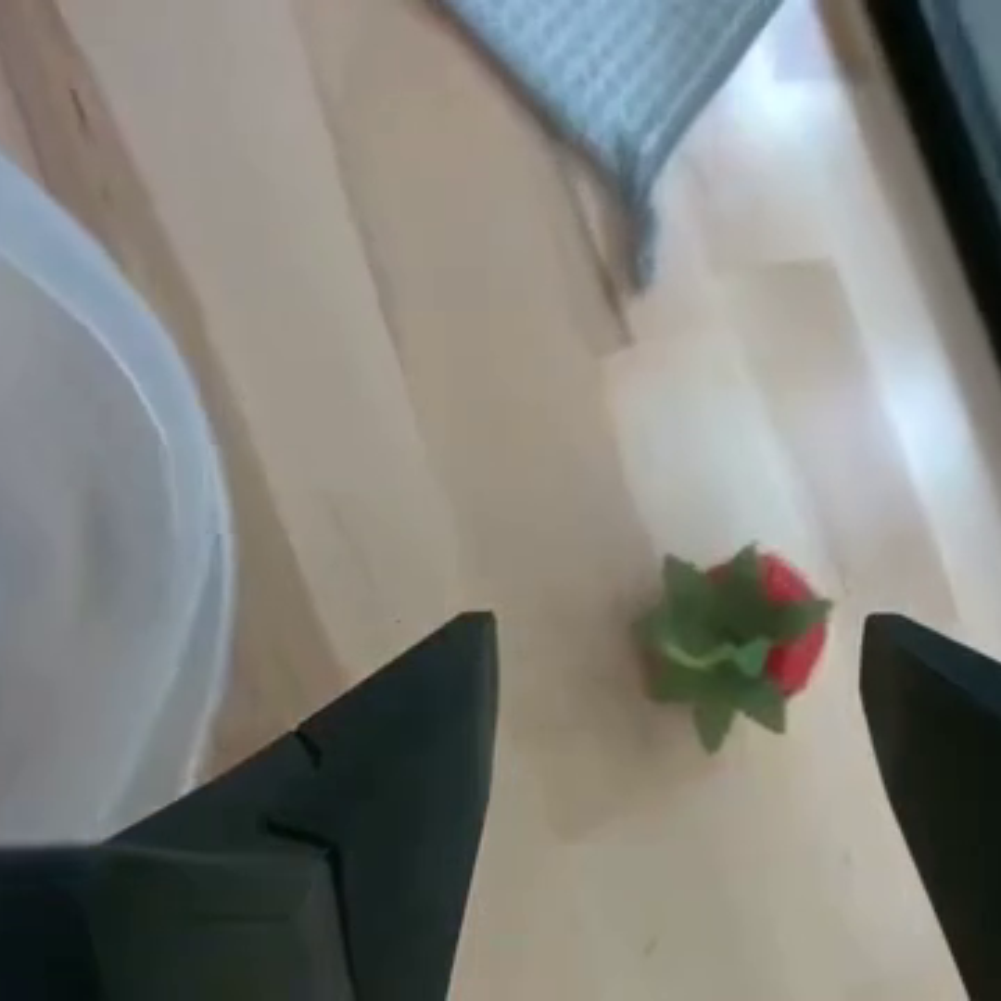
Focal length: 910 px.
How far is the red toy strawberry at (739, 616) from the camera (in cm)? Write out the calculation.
True size ≈ 4.3 cm
Opposite edges: (697, 731), (762, 554)
Apparent size = √((762 - 697)² + (731 - 554)²) = 189 px
Distance from the camera = focal length · true size / apparent size = 910 · 4.3 / 189 = 20.7 cm
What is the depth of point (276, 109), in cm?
18.4
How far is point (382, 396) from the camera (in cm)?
18.2
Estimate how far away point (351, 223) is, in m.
0.186
